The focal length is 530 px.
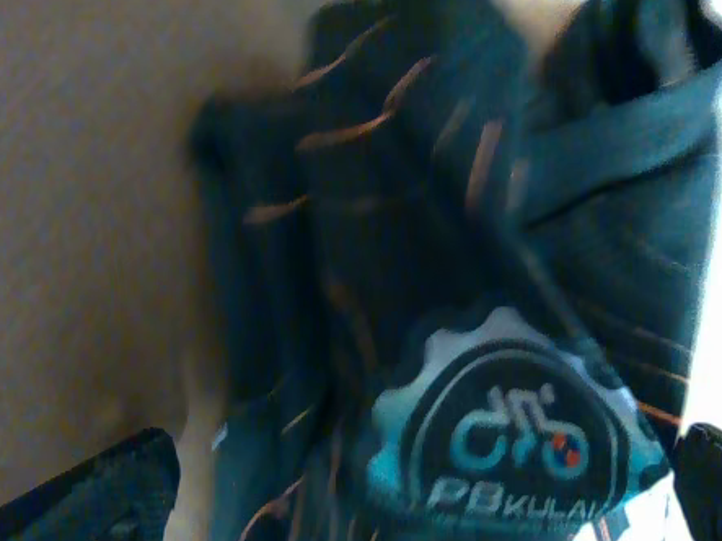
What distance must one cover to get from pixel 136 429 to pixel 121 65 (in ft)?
0.223

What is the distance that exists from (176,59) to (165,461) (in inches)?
2.86

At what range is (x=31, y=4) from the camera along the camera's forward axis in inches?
3.54

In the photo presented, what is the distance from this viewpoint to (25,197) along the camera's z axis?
0.308ft

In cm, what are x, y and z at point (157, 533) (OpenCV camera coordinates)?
(-3.4, 4.4, 9.4)

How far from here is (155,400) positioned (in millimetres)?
111

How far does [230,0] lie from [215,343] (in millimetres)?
68

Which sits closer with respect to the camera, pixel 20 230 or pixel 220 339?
pixel 20 230

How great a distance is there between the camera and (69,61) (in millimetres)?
94

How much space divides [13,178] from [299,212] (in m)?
0.046

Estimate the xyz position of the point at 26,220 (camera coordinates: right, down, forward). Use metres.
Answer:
(-0.055, -0.008, 0.095)

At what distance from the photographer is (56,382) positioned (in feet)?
0.332

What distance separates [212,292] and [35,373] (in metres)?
0.033

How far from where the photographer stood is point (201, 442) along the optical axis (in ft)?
0.384

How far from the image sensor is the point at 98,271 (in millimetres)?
102

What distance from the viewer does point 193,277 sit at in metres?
0.111

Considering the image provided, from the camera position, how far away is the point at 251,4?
10.7cm

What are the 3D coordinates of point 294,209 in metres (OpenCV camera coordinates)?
(-0.013, -0.012, 0.107)
